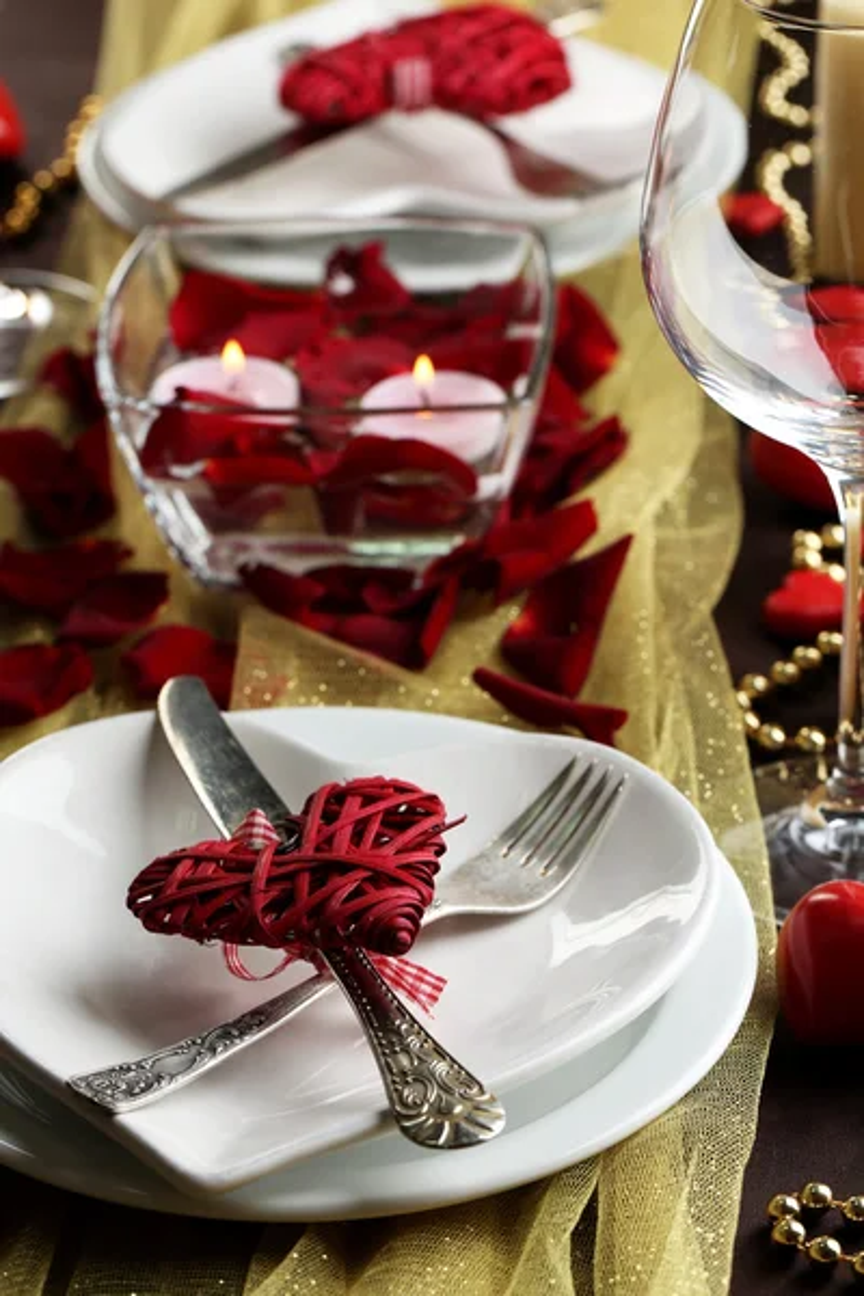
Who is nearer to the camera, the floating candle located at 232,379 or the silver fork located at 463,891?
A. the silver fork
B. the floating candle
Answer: A.
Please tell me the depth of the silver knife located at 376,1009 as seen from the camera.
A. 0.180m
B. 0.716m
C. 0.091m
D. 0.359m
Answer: B.
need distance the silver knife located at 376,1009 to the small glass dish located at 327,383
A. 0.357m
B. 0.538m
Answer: A.
